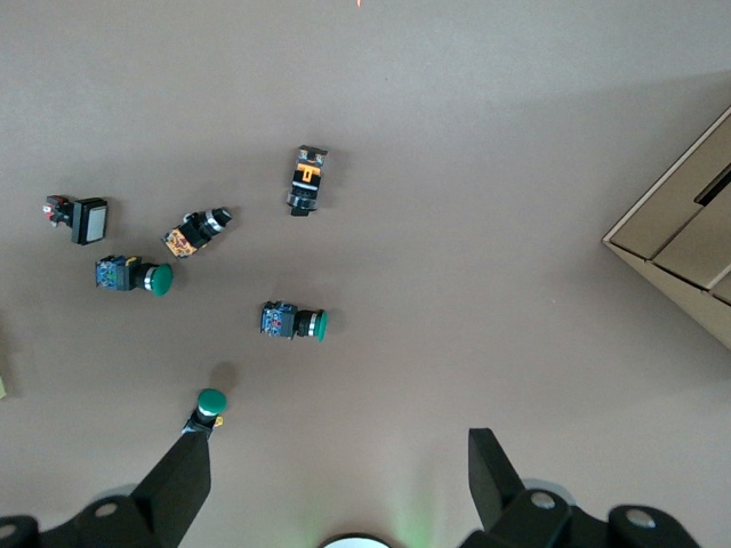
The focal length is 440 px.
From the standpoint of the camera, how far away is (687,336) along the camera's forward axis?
57.8cm

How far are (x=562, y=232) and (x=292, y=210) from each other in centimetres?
31.9

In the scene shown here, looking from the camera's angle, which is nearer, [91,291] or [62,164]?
[62,164]

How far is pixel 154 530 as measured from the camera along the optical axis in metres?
0.11

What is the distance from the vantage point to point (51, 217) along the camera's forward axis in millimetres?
499

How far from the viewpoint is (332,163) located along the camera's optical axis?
1.636ft

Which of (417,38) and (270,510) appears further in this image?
(270,510)

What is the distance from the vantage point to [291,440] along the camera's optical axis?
632 millimetres

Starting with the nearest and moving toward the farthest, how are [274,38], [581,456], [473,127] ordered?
[274,38] → [473,127] → [581,456]

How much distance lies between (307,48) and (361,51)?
0.06 meters

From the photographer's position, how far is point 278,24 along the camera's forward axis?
450 millimetres

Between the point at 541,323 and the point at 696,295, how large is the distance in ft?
0.62

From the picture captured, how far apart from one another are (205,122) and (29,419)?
0.50m

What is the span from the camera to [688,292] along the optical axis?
0.42 meters

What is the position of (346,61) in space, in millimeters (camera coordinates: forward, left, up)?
(462, 23, 226)

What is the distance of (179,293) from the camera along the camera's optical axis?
0.55 metres

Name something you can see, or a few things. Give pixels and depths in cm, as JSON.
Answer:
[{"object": "green-capped push buttons", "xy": [294, 323], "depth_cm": 54.1}]

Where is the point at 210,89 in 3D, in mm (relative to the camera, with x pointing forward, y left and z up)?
(471, 169, 200)
